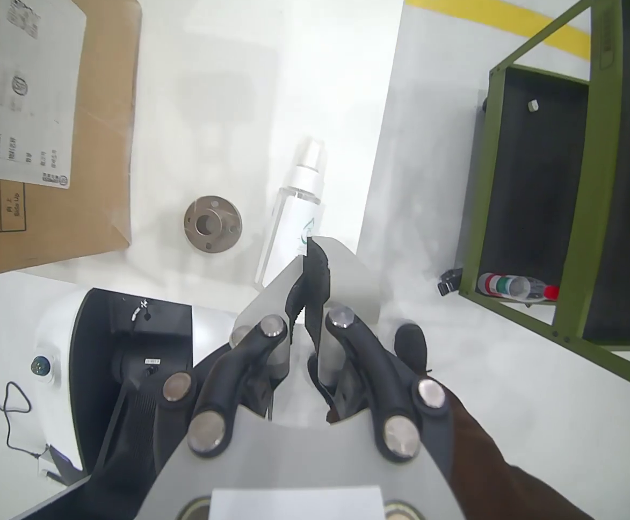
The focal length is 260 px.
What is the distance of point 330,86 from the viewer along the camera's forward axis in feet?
0.779

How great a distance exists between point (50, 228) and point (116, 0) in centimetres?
20.4

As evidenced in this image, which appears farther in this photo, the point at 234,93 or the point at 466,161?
the point at 466,161

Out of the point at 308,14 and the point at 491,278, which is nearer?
the point at 308,14

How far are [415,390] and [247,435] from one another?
1.74 inches

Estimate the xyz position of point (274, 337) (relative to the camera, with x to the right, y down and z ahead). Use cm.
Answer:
(-1.4, 2.5, 8.2)

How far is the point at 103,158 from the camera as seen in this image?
0.694 feet

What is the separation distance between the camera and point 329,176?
9.83 inches

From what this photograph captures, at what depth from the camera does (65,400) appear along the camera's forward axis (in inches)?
21.66

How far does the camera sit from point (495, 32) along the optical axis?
802 mm

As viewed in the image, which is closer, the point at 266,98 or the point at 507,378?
the point at 266,98

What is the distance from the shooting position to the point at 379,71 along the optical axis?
23.6 cm

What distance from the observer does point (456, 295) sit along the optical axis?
905mm

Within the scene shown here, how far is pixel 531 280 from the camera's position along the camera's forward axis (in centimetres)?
65.9

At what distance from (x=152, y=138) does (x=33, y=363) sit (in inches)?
25.81

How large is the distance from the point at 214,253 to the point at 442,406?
0.244 meters

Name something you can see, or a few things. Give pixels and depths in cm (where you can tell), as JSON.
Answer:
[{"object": "spray bottle", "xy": [298, 198]}, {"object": "metal ring", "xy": [212, 223]}, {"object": "green rack", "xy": [518, 198], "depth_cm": 74.6}]

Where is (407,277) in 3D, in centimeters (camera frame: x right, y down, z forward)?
(30.9, 6.5, 88.9)
